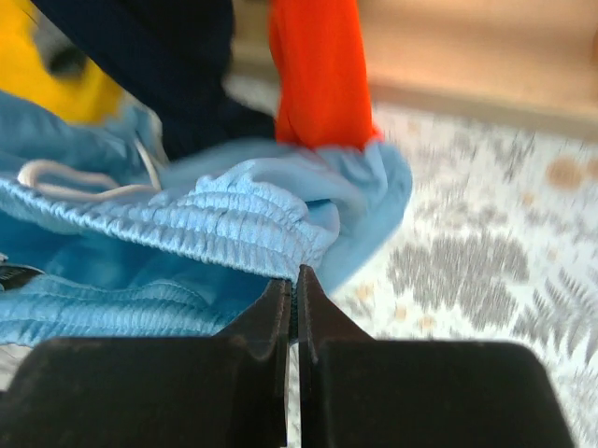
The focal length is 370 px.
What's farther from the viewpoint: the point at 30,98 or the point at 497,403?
The point at 30,98.
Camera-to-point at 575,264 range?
About 39.7 centimeters.
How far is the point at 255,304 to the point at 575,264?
About 43.1 centimeters.
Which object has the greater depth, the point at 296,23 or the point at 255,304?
The point at 296,23.
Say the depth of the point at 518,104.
About 37.9 centimeters.
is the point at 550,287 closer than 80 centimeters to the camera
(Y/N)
Y.
